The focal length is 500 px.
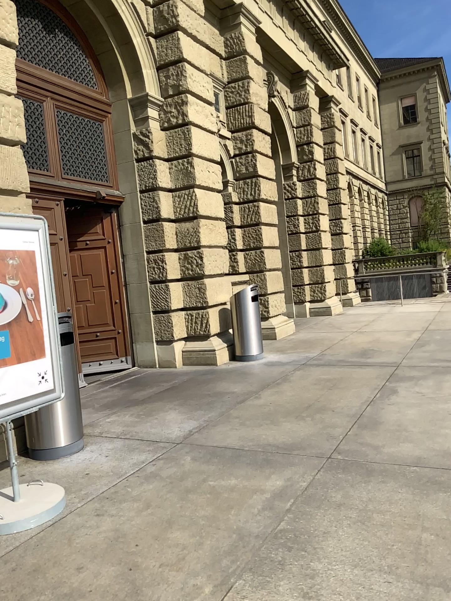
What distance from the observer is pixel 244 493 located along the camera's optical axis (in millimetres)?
3365

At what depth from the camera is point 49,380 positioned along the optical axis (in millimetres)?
3709

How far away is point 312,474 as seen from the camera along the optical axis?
3.58 meters

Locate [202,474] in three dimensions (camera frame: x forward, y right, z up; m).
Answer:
(3.72, -0.17, -1.34)

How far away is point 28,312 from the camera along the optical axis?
11.8ft

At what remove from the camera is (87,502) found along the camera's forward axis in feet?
11.3

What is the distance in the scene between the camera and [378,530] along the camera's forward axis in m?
2.80

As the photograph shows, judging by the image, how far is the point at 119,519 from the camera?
10.4 feet

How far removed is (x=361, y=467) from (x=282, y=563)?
4.22ft

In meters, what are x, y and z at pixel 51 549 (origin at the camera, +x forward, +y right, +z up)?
(2.87, -0.99, -1.46)

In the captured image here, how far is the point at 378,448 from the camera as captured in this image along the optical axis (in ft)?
12.7

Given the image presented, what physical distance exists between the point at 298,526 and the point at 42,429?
247 cm

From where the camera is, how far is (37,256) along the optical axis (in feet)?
11.8

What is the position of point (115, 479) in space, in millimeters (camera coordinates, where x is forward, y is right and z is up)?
(3795, -829, -1402)
